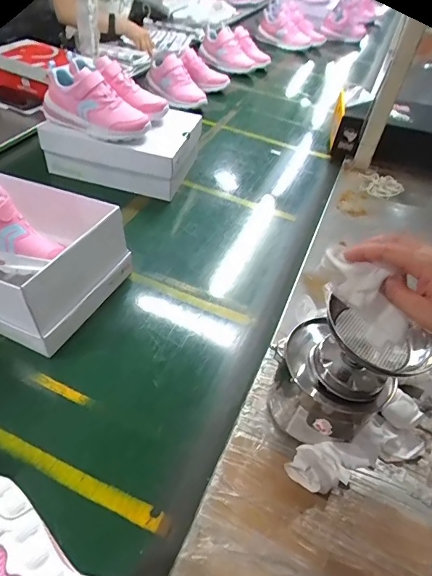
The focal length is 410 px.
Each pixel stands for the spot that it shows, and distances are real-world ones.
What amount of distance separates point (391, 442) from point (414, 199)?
0.981 meters

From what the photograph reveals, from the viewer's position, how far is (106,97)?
35.25 inches

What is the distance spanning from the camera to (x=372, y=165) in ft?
3.947

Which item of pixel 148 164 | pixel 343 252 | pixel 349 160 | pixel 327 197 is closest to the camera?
pixel 343 252

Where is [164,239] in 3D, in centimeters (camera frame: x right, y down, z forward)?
(-11.6, -10.8, 92.7)

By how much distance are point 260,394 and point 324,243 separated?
25.96 inches

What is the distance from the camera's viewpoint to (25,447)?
0.536 m

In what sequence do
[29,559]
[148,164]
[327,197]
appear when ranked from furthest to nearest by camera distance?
[327,197], [148,164], [29,559]

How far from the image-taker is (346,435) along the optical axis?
47.9cm

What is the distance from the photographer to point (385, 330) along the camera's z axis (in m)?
0.398

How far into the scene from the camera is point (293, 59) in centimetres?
200.1

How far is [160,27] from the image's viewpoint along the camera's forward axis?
1.911 meters

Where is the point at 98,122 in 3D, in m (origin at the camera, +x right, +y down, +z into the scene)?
(-0.254, -0.360, 0.897)

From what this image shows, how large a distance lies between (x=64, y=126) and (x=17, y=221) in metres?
0.402

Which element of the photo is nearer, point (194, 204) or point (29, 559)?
point (29, 559)

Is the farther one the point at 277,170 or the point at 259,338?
the point at 277,170

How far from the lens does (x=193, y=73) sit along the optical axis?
144.9 centimetres

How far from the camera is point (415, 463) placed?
558mm

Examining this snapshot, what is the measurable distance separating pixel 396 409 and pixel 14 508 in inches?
19.13

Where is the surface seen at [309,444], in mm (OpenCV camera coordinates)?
(119, 199, 526)

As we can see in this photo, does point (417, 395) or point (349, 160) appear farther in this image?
point (349, 160)

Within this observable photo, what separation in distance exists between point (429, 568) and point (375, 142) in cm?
100.9

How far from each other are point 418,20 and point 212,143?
2.040 feet
